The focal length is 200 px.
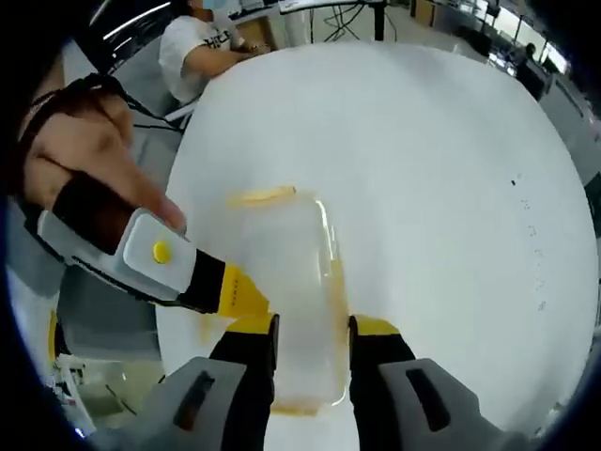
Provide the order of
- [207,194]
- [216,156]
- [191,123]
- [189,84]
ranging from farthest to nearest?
[189,84] > [191,123] > [216,156] > [207,194]

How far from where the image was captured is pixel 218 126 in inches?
11.93

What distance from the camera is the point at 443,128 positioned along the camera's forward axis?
0.228 meters

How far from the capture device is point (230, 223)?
0.774ft

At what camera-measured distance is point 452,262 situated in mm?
177

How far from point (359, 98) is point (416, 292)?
11.58 inches

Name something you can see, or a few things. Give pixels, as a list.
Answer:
- clear container (286, 282)

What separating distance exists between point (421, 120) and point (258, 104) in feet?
0.903

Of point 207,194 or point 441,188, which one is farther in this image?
point 207,194

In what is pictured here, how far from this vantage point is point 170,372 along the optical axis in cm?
18.6

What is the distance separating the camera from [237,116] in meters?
0.302

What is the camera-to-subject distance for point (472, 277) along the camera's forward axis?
0.166 metres

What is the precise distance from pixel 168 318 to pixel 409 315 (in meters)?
0.309

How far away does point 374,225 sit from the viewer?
20.5cm

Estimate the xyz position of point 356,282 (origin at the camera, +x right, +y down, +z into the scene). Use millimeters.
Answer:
(49, 54, 192)

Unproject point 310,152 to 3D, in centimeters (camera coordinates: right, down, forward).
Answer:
(0.3, -9.8, 24.6)

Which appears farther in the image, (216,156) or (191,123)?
(191,123)

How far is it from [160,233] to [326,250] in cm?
16.8
